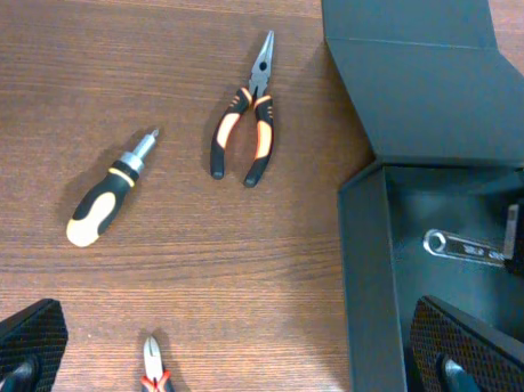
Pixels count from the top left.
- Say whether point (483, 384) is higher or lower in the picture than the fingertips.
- lower
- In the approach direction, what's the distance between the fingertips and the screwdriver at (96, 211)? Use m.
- 0.181 m
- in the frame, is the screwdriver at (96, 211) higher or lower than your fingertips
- higher
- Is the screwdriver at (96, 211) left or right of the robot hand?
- left
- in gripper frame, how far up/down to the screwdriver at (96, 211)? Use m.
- 0.072 m down
